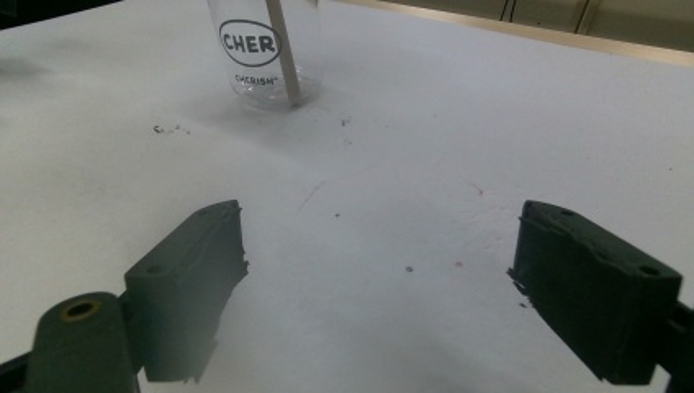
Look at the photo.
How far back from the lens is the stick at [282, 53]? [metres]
0.229 meters
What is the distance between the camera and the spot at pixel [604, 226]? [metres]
0.170 meters
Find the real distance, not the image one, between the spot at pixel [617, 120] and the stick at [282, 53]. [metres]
0.226 meters
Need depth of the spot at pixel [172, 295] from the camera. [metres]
0.065 meters
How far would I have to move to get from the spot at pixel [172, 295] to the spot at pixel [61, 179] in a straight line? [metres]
0.205 meters
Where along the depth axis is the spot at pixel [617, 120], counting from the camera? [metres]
0.235 meters
